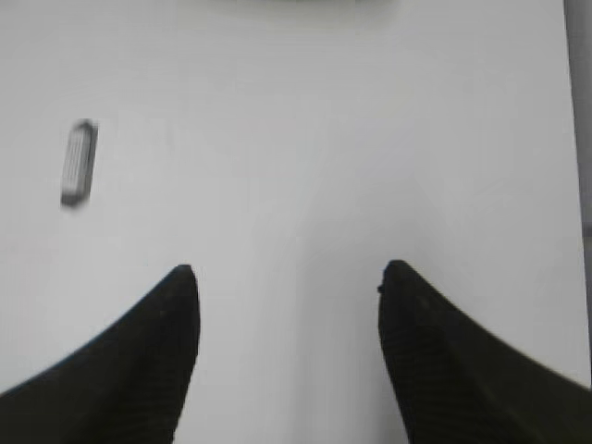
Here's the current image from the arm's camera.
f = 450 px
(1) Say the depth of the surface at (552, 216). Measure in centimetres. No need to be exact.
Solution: 34 centimetres
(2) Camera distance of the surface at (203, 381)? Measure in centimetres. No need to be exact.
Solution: 29 centimetres
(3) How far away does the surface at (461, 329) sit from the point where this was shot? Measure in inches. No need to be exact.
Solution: 3 inches
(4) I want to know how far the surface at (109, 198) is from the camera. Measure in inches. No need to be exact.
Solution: 12 inches
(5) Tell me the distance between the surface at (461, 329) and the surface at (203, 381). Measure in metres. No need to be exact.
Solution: 0.24 metres
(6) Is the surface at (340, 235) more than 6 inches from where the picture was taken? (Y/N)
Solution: Y
